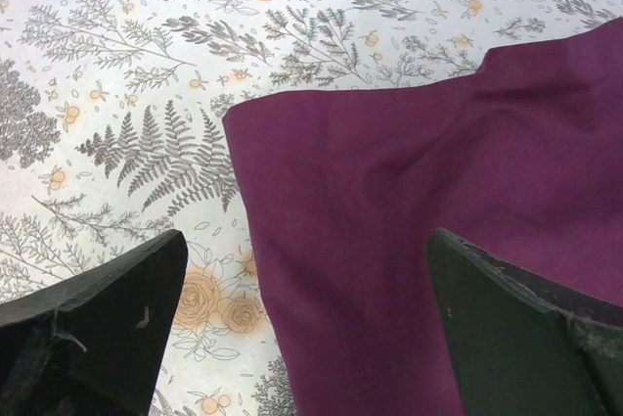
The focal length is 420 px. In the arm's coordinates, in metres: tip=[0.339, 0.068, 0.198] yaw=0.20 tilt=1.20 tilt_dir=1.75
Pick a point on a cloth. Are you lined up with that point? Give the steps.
Cloth: pixel (547, 156)
Going straight down, the gripper lands at: (299, 276)
Gap right in the picture ≈ 0.179 m
Gap up in the picture ≈ 0.087 m
Picture right, in the arm's axes = (cos(yaw), sin(yaw)) = (cos(0.20), sin(0.20)) = (0.980, 0.199)
Picture up, in the arm's axes = (-sin(yaw), cos(yaw)) = (-0.199, 0.980)
Move = gap right × picture right + gap up × picture up = 0.179 × (0.980, 0.199) + 0.087 × (-0.199, 0.980) = (0.158, 0.121) m
Goal = tip + move = (0.339, 0.068) + (0.158, 0.121) = (0.497, 0.189) m
Distance to move = √(0.158² + 0.121²) = 0.199 m
Lined up (within 0.02 m)? 0.199 ≥ 0.02, so no
